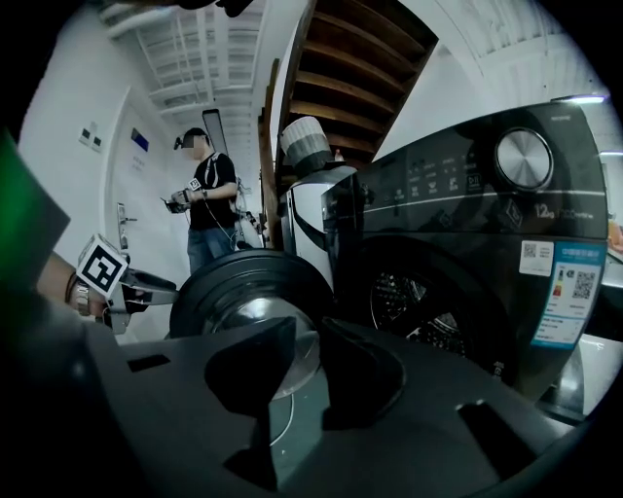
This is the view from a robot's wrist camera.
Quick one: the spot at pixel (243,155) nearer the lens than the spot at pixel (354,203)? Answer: No
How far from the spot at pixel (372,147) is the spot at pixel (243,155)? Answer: About 2.57 meters
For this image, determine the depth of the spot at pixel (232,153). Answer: About 2.52 meters
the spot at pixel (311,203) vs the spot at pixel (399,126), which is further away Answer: The spot at pixel (399,126)
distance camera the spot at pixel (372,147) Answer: About 1.61 meters
